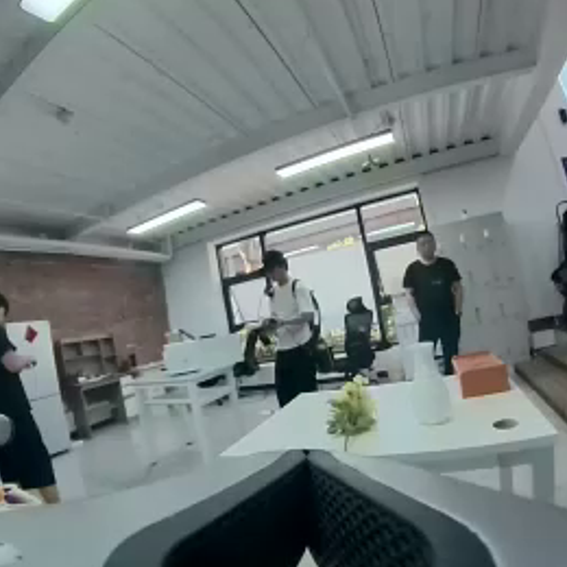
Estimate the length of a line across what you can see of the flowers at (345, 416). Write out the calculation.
Actual span ≈ 14.5 cm
Opposite edges: (329, 431), (370, 395)
Span in the image = √((370 − 329)² + (431 − 395)²) = 55 px
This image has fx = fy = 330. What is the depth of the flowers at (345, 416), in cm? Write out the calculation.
Depth = focal length × actual span / span in the image = 330 × 14.5 / 55 = 87.0 cm
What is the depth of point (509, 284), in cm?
341.8
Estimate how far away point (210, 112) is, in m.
2.505
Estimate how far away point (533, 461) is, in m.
0.560
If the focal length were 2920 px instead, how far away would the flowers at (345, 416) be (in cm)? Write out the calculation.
Depth = focal length × actual span / span in the image = 2920 × 14.5 / 55 = 769.8 cm
